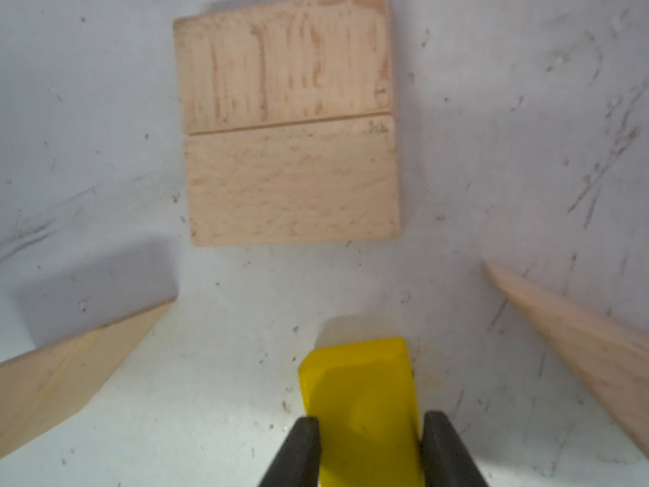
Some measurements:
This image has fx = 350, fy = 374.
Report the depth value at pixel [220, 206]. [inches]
I'd estimate 4.1 inches.
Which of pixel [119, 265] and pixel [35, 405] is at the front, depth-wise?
The nearer one is pixel [35, 405].
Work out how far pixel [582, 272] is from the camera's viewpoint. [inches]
Estimated at 3.5 inches.
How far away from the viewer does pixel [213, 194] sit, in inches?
I'd say 4.1 inches.
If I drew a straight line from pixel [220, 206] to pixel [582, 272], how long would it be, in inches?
Straight line: 4.0 inches.
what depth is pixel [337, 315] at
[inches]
4.4 inches from the camera.
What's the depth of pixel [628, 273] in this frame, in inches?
That's 3.4 inches.
